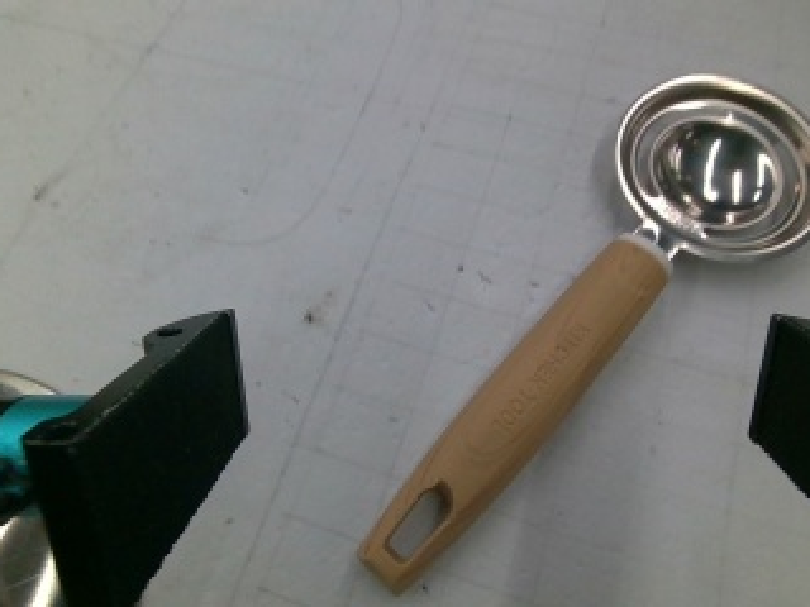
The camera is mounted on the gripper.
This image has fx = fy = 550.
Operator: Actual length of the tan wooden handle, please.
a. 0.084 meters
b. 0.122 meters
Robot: b.
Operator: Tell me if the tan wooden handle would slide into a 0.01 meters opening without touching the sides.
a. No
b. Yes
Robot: a.
